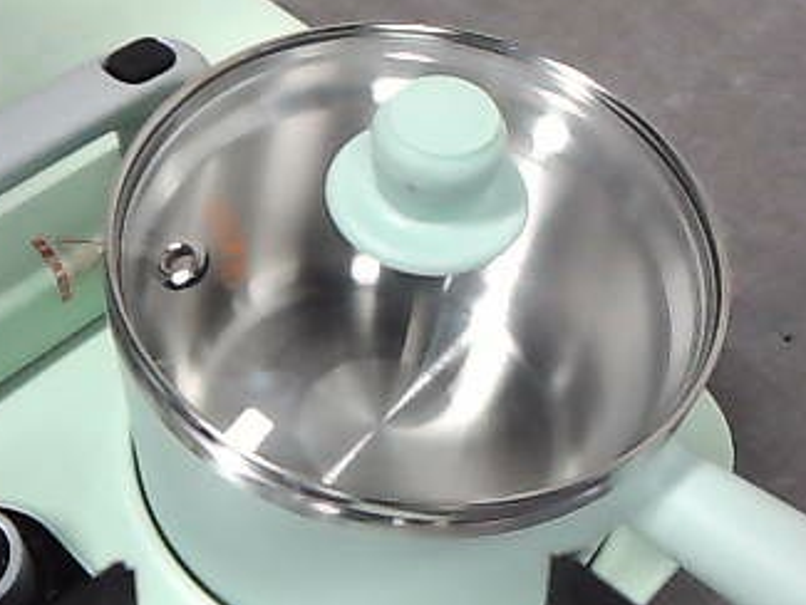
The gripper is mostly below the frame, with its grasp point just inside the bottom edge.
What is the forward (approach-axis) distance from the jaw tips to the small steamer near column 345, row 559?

About 11.9 cm

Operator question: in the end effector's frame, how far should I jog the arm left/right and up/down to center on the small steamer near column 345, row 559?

Right: 0.1 cm and down: 7.2 cm

